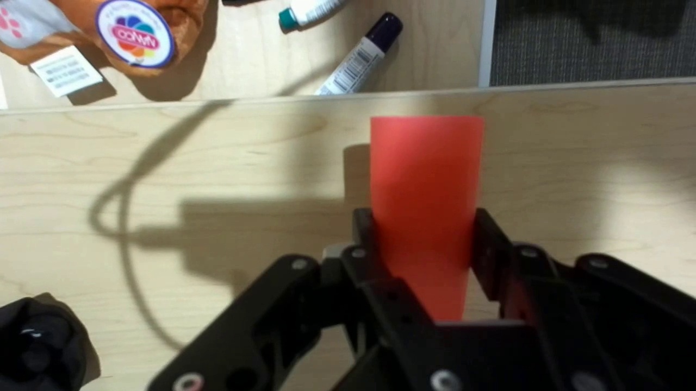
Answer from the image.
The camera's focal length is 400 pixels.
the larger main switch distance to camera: Not in view
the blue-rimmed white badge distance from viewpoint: 20.8 cm
